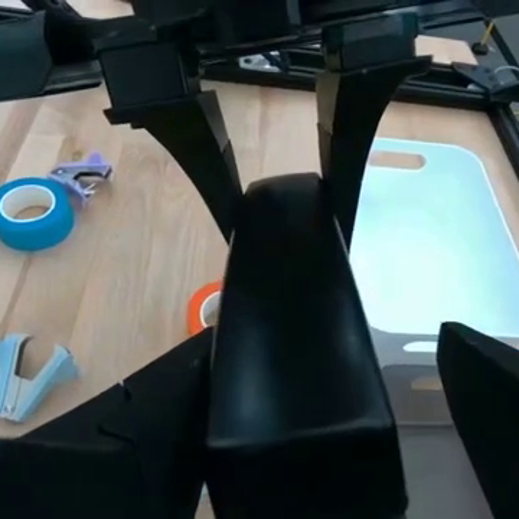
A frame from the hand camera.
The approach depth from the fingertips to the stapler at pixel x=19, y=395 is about 6.1 inches.
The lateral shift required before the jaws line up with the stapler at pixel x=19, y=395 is 7.2 inches left.
